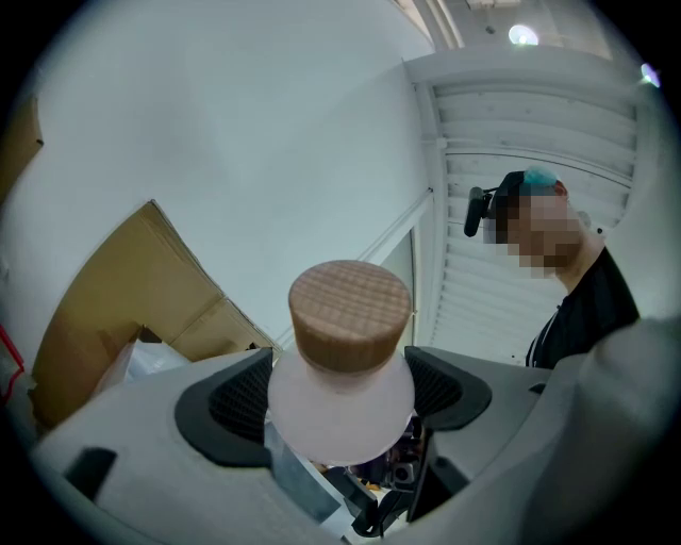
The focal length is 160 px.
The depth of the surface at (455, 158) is 115.5 cm.
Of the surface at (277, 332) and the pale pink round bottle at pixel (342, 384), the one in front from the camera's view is the pale pink round bottle at pixel (342, 384).
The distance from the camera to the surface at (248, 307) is 46.3 cm.
